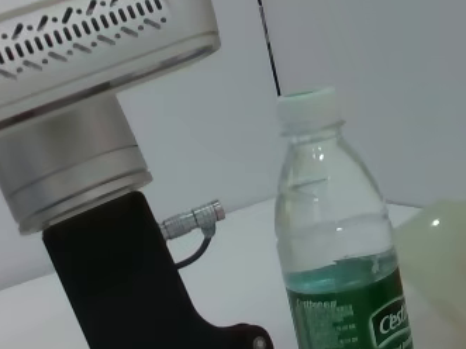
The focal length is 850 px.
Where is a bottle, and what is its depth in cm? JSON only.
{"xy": [332, 224], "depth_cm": 41.2}
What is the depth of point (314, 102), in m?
0.411
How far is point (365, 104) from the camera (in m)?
0.890
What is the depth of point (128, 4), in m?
0.297
